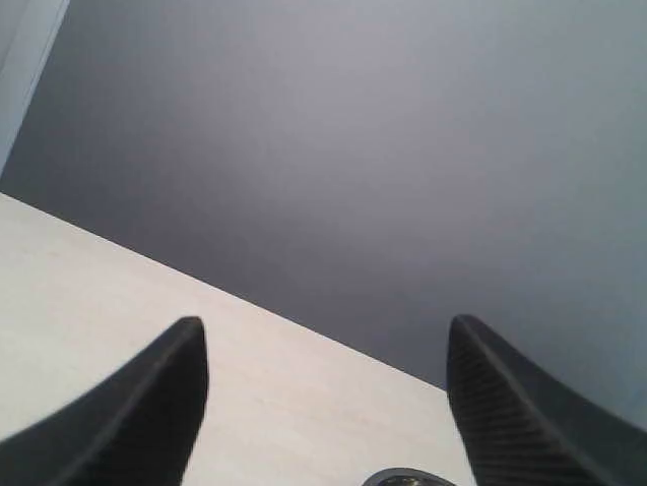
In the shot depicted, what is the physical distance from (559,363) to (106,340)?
988 mm

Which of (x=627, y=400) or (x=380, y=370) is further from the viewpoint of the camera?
(x=627, y=400)

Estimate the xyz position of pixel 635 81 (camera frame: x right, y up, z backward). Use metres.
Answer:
(0.594, 0.307, -0.952)

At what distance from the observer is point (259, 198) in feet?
3.25

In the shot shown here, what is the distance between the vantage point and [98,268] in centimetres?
61.2

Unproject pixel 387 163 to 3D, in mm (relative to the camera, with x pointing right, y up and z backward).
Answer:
(126, 157, -978)

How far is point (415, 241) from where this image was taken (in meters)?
1.04

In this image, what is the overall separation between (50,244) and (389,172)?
2.006ft

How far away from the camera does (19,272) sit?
526 millimetres

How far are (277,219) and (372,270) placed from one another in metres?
0.23

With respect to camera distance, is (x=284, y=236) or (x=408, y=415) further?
(x=284, y=236)

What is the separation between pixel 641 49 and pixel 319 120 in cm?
61.7

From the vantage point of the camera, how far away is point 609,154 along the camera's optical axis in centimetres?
99.5

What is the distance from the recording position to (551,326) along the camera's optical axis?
1109mm

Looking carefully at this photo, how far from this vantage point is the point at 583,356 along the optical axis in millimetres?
1134

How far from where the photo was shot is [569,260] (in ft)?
3.48

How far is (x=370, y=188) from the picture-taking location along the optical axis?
993 mm

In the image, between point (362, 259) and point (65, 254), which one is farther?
point (362, 259)

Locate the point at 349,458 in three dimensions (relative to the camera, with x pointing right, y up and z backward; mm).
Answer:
(28, -224, -538)

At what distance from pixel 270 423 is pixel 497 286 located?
27.67 inches

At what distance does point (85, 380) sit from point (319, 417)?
255 millimetres
